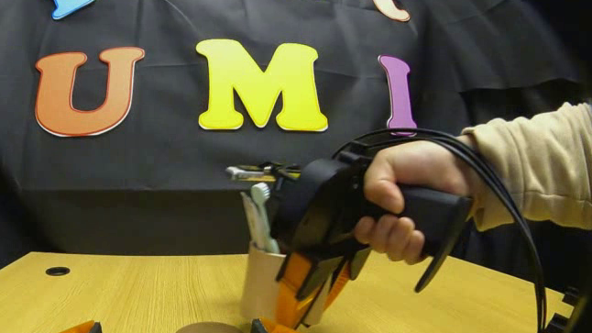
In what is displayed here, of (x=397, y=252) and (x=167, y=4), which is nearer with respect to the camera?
(x=397, y=252)

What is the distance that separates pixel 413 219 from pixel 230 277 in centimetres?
40.2

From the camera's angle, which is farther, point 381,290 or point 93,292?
point 381,290

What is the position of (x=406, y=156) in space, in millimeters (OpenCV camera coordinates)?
(90, -12, 224)

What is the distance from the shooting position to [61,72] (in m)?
0.534

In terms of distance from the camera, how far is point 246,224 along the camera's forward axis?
69.7 centimetres

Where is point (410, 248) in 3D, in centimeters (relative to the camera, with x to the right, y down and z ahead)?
(9.2, 6.3, 20.6)

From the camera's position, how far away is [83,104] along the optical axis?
554 millimetres

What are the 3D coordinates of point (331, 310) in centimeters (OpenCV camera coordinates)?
(6.9, 23.0, 38.6)

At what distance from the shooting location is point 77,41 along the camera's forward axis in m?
0.564

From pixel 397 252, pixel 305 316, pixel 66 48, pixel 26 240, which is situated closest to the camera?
pixel 397 252

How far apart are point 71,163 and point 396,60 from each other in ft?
3.511

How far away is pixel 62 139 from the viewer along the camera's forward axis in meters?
0.516

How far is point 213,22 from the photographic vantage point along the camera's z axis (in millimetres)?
737

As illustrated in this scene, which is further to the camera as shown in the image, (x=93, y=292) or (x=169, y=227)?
(x=169, y=227)

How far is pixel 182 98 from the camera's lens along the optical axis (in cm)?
67.4

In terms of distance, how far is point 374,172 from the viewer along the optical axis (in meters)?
0.225

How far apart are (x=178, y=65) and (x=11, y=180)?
534 millimetres

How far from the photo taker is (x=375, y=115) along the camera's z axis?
34.79 inches

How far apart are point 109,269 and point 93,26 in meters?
0.736

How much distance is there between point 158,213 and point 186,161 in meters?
0.153

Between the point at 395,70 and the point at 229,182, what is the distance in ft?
2.384

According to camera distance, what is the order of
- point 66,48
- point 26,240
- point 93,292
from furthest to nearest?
point 66,48
point 26,240
point 93,292
